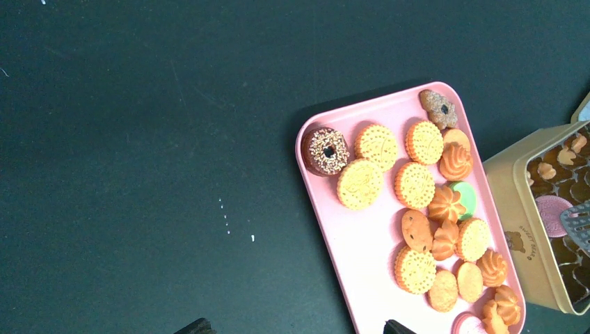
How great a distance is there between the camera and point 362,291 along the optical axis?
0.280m

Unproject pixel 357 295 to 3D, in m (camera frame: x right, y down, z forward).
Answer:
(0.055, 0.115, 0.277)

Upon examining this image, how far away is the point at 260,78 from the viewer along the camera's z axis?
0.266 meters

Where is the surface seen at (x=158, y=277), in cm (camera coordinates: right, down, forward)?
(-10.1, 7.8, 21.9)

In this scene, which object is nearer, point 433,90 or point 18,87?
point 18,87

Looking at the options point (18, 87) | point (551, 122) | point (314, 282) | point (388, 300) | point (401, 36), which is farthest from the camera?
point (551, 122)

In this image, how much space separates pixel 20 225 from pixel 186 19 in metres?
0.189

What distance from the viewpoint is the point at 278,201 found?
0.856 feet

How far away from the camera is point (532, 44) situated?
44.1 cm

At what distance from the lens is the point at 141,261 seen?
0.216m

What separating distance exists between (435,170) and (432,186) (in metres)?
0.027

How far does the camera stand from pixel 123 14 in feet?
0.748

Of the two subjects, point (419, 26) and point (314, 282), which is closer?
point (314, 282)

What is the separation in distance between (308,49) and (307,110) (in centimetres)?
6.1

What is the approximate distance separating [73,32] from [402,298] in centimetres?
35.6

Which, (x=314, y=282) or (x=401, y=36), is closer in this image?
(x=314, y=282)

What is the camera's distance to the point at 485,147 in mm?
376

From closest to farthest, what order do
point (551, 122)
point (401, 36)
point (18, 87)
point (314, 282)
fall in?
point (18, 87), point (314, 282), point (401, 36), point (551, 122)

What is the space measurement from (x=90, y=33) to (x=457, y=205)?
0.362 metres

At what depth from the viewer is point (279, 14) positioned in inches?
11.02

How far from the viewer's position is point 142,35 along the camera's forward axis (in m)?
0.232

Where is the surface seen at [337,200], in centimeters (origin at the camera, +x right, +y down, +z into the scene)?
(3.6, 2.8, 27.9)

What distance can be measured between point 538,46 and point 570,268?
0.317 metres
